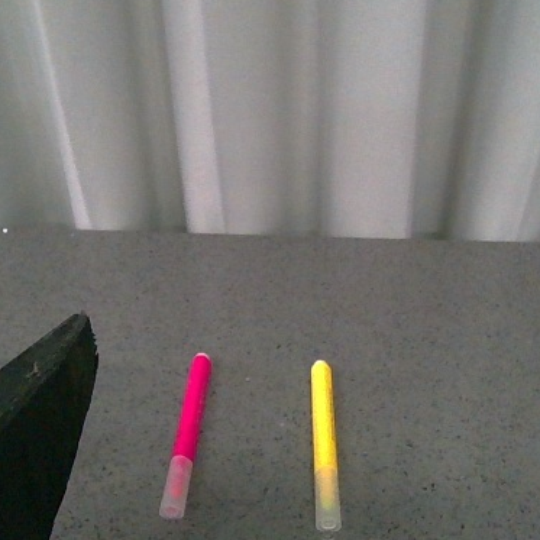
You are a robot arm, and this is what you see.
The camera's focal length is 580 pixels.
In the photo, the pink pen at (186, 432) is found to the left of the gripper.
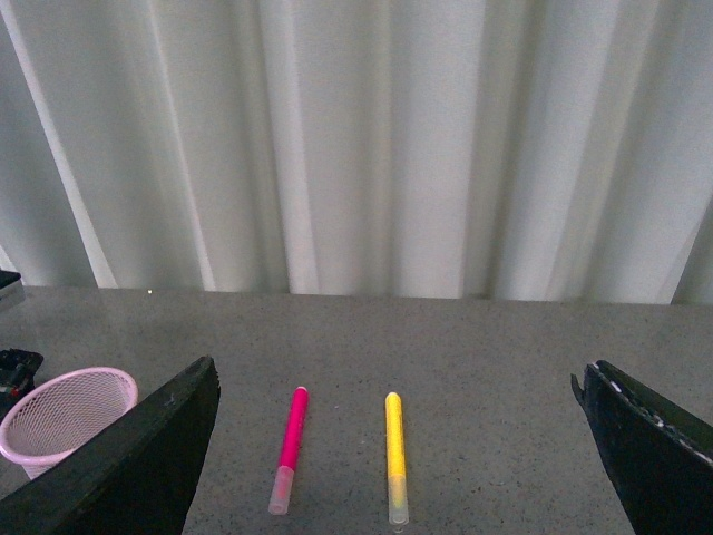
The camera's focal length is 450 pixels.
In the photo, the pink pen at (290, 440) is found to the left of the gripper.
